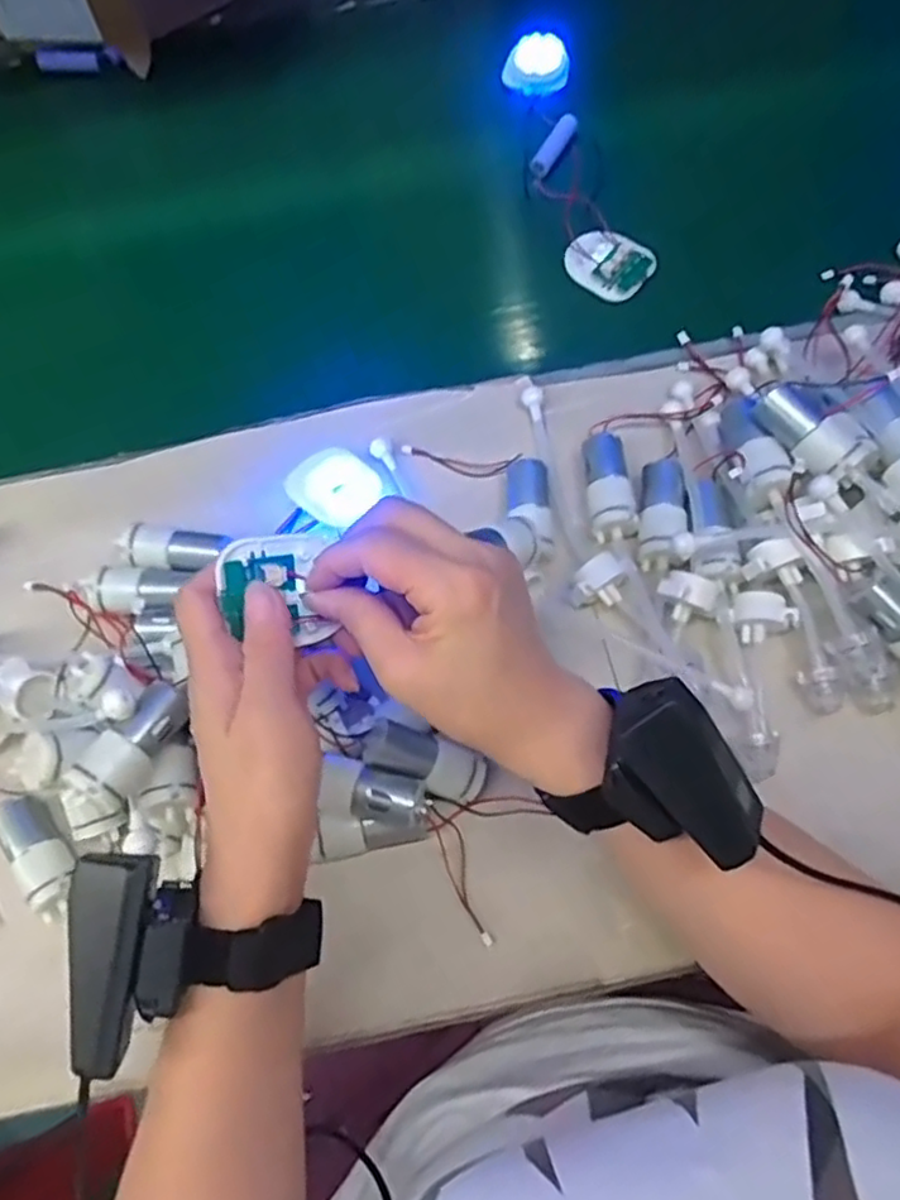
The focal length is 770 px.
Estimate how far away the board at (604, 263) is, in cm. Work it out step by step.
Endpoints: (571, 241), (643, 286)
Real size ≈ 5.8 cm
Size in pixels = √((643 - 571)² + (286 - 241)²) = 85 px
Distance from the camera = focal length · real size / size in pixels = 770 · 5.8 / 85 = 52.5 cm
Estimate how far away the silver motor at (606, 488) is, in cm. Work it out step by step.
Endpoints: (596, 433), (618, 539)
Real size ≈ 6.3 cm
Size in pixels = √((618 - 596)² + (539 - 433)²) = 108 px
Distance from the camera = focal length · real size / size in pixels = 770 · 6.3 / 108 = 44.9 cm
